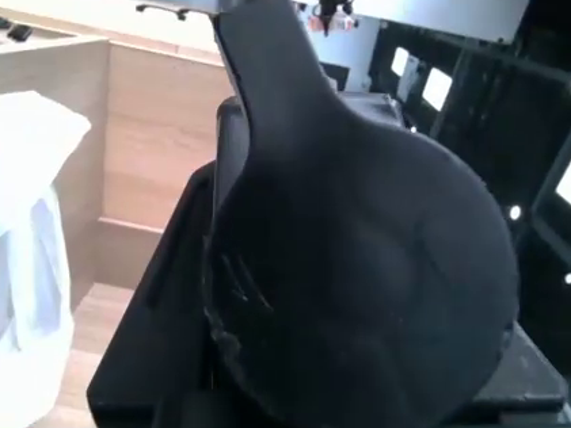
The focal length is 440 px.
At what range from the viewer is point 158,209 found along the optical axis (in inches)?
31.57

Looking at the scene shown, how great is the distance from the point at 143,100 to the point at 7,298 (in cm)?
39.1

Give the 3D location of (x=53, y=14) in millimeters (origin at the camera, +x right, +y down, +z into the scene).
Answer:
(-380, -329, 690)

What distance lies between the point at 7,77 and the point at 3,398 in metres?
0.317

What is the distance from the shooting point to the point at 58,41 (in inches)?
21.35

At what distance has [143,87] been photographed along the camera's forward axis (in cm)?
71.9

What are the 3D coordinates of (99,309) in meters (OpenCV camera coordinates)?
(-0.336, 0.173, 0.786)

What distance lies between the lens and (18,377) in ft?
1.434

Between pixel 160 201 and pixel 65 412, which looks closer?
pixel 65 412

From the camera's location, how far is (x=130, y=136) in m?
0.750

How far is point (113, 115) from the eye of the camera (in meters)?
0.736

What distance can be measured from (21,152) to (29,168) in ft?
0.050

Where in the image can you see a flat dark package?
(364, 241)

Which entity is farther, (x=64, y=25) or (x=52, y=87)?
(x=64, y=25)

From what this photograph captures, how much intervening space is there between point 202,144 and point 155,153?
0.087m

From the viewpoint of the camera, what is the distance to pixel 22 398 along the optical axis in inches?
16.58

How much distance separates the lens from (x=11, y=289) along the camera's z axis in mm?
465
